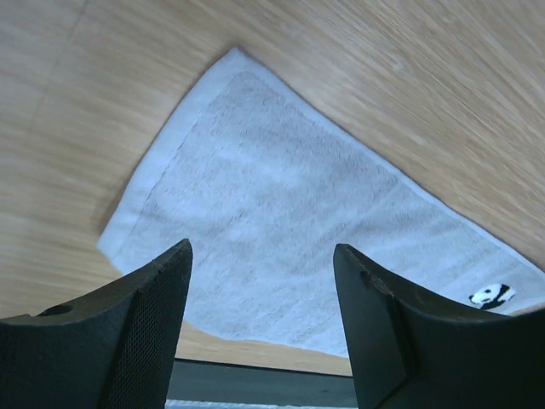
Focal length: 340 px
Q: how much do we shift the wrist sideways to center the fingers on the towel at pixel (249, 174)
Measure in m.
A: 0.013 meters to the left.
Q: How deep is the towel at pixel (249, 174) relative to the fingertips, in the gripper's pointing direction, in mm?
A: 84 millimeters.
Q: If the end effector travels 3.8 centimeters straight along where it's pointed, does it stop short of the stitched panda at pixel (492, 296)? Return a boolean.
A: True
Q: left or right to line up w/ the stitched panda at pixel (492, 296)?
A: Right.
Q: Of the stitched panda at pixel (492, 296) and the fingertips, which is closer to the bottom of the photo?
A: The stitched panda at pixel (492, 296).
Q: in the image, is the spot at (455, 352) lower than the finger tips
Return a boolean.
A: True.
